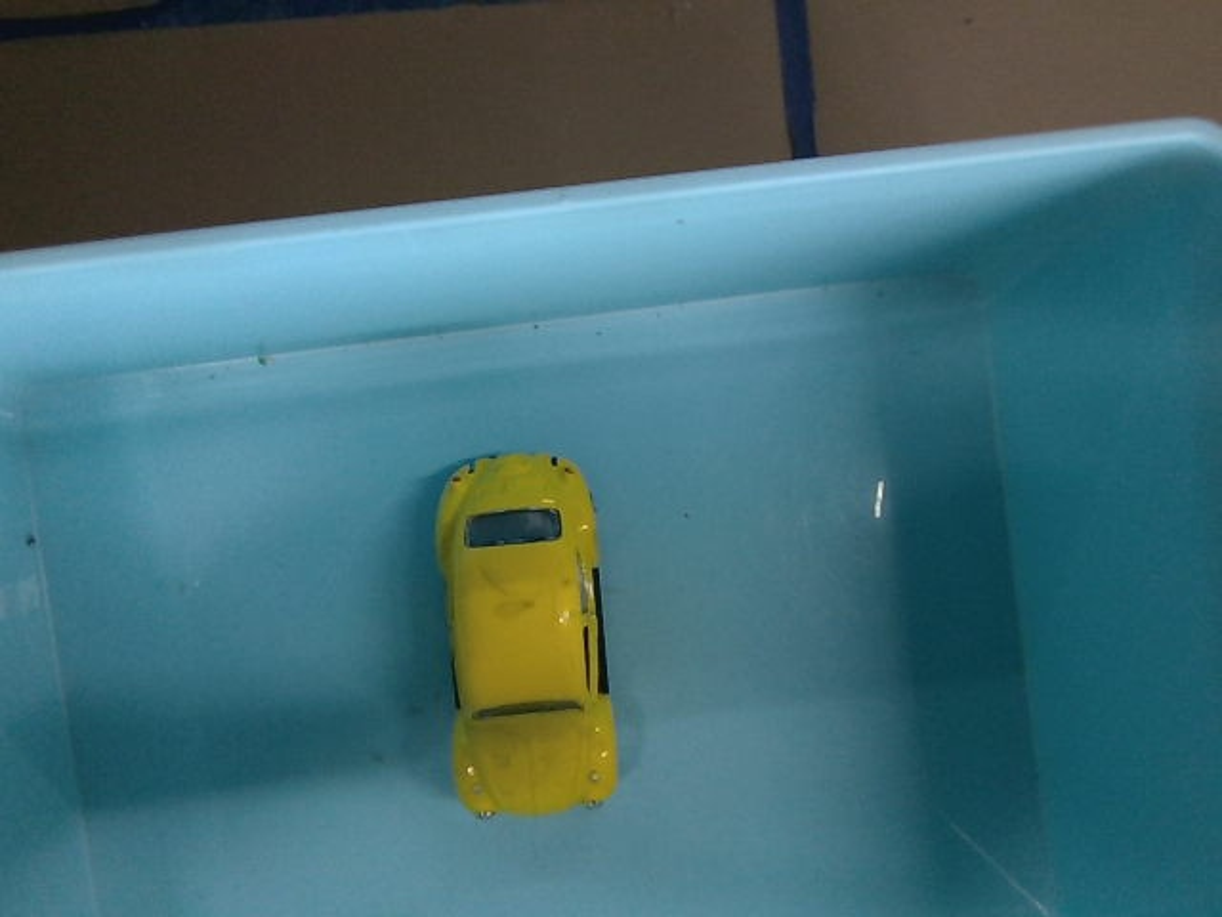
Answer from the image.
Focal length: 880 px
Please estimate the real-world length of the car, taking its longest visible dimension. About 10.3 cm.
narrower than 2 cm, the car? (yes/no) No.
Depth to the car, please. About 24.7 cm.
